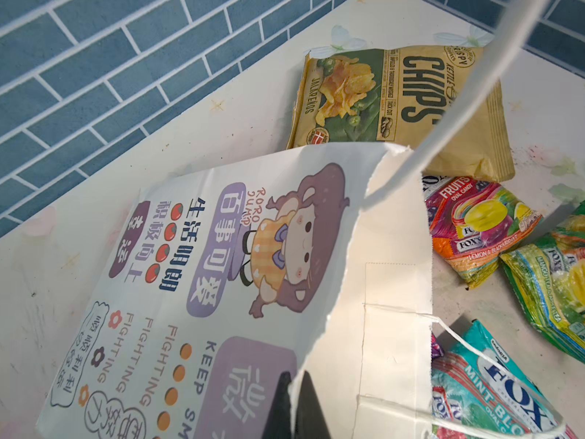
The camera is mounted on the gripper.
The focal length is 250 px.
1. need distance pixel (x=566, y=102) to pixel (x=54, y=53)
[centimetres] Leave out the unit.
72.1
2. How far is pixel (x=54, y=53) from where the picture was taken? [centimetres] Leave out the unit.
32.7
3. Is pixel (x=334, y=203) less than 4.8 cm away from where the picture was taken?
No
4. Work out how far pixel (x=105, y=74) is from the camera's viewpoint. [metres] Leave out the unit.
0.375
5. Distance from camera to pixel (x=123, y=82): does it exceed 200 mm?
Yes
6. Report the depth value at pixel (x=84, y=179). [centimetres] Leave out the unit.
44.2
